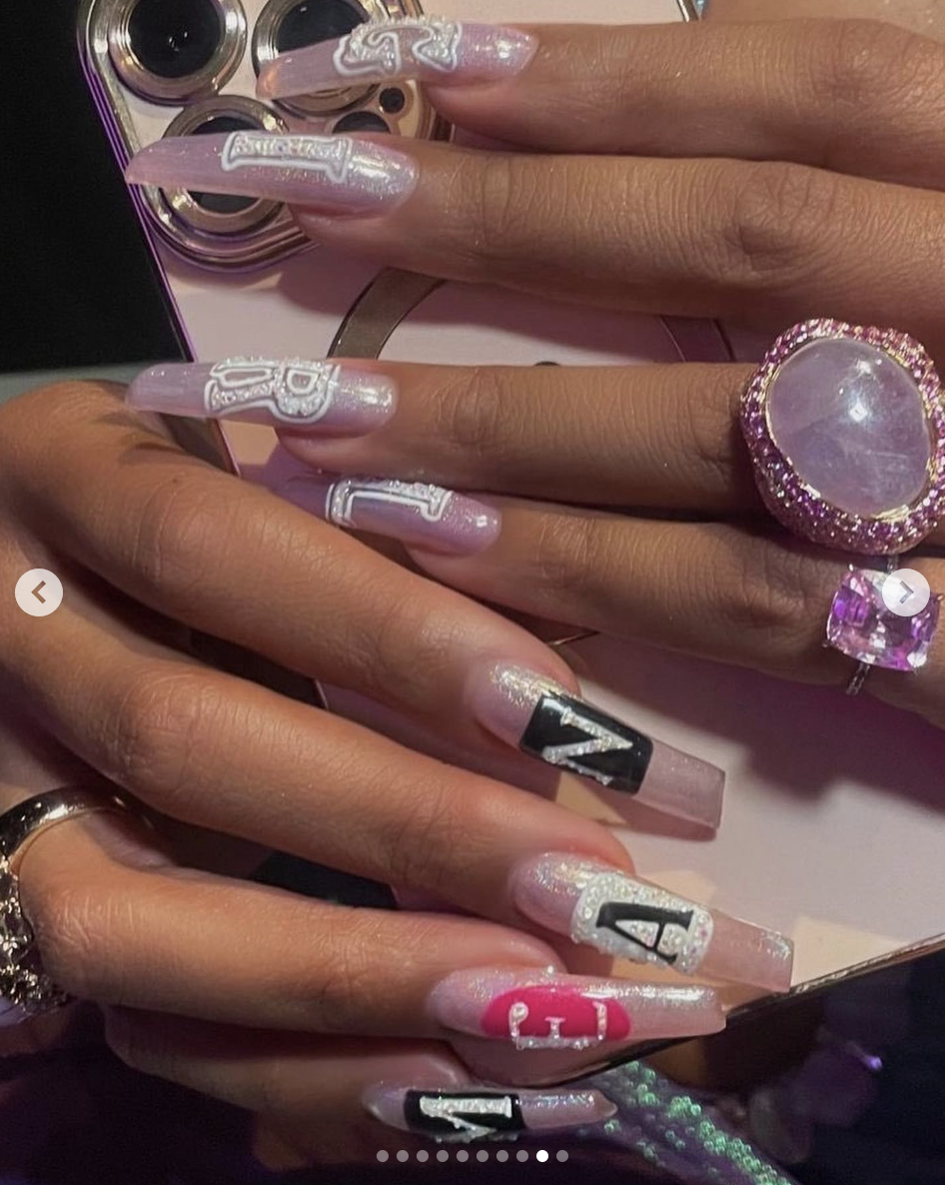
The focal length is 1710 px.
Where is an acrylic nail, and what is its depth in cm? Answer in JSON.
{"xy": [281, 169], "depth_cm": 18.7}
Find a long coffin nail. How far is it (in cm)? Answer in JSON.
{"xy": [570, 1010], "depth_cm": 18.1}
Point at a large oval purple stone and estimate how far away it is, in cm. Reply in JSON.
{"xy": [850, 426], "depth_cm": 17.3}
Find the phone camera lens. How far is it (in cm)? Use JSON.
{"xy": [222, 203], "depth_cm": 19.4}
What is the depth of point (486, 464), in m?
0.190
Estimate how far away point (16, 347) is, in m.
0.232
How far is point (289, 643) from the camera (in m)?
0.188
